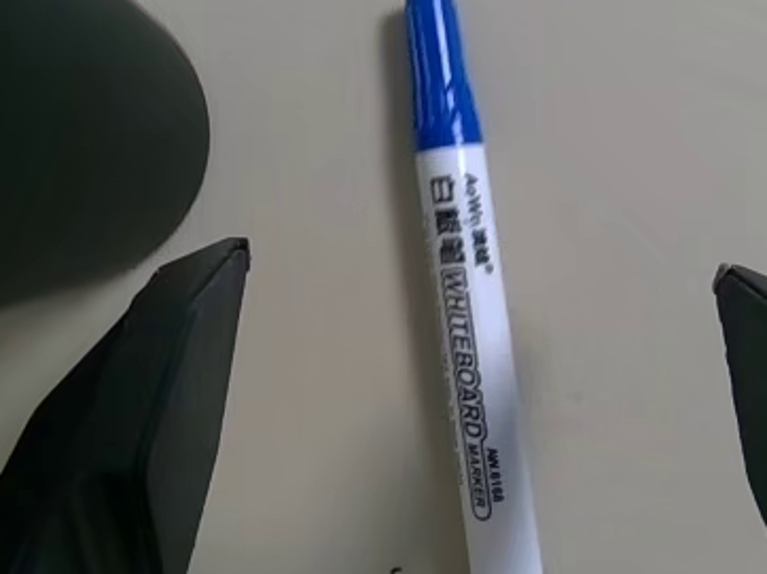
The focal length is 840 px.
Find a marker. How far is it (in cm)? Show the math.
Location: (452, 159)
Edge pixels: (439, 311), (505, 302)
Apparent size = sqrt((505 - 439)^2 + (311 - 302)^2) = 67 px
True size: about 1.2 cm
Distance = focal length * true size / apparent size = 840 * 1.2 / 67 = 15.0 cm
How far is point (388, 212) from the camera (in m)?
0.163
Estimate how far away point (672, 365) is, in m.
0.160
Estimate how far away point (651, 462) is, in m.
0.161
